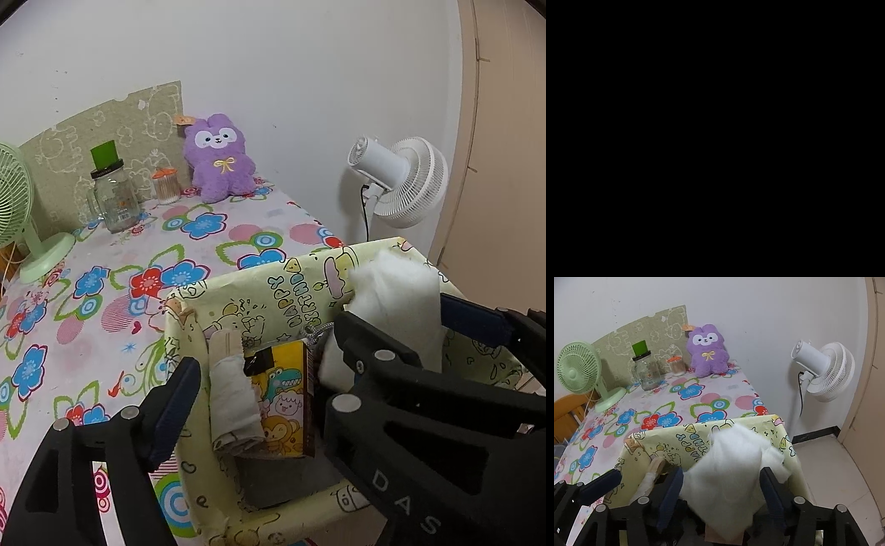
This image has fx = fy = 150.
Prompt: How far does the white floor fan at [824, 372] lie from the point of view of this shot, in m?
Response: 0.513

Prompt: The yellow cartoon-print fabric bin at [786, 449] closer than 0.32 metres to the lens? (yes/no)
Response: yes

Prompt: Which of these is closer to the viewer: the fluffy white cloth at [729, 479] or the purple plush at [708, 351]?
Response: fluffy white cloth

Prompt: The spot at [643, 458] closer than 0.1 metres to the lens? (yes/no)
Response: no

